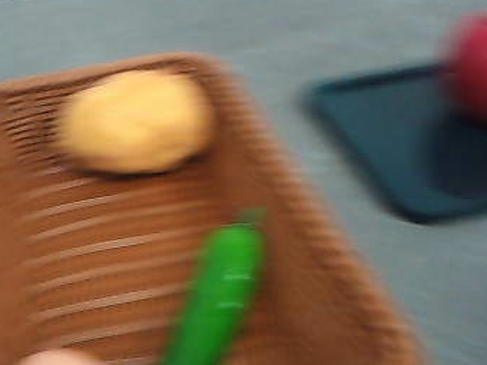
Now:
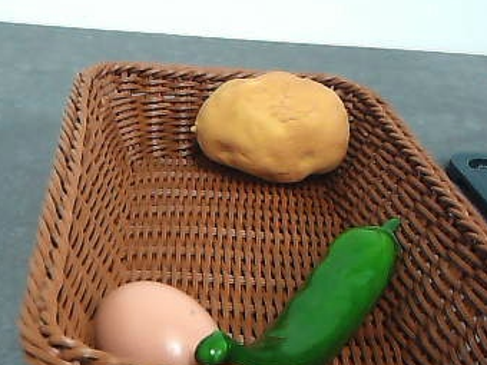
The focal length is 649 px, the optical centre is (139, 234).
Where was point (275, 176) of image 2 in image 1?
[147, 170]
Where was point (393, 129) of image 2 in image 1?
[241, 112]
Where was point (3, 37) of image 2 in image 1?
out of view
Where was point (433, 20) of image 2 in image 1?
out of view
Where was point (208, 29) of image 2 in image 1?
out of view
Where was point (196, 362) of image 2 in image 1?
out of view
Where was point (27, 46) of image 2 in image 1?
out of view
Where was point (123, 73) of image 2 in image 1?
out of view
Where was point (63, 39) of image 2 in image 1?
out of view
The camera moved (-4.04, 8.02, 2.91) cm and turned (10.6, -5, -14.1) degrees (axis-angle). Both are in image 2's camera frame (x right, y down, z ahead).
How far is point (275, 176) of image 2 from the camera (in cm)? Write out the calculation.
In image 1: (147, 170)
Lens distortion: small
Without the rotation = (147, 170) rotated by (-10.6, 5, 14.1) degrees = (204, 300)
Disparity in y = 300 - 176 = 124 px
Pixels from centre = 300 - 234 = 66 px
Depth = (focal length * move down - pixels from centre * move ahead) / disparity = (649 * 8.02 - 66 * 2.91) / 124 = (5204.98 - 192.06) / 124 = 5012.92 / 124 = 40.4 cm
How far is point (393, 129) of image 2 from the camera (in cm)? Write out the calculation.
In image 1: (241, 112)
Lens distortion: small
Without the rotation = (241, 112) rotated by (-10.6, 5, 14.1) degrees = (310, 267)
Disparity in y = 267 - 129 = 138 px
Pixels from centre = 267 - 234 = 33 px
Depth = (focal length * move down - pixels from centre * move ahead) / disparity = (649 * 8.02 - 33 * 2.91) / 138 = (5204.98 - 96.03) / 138 = 5108.95 / 138 = 37.0 cm
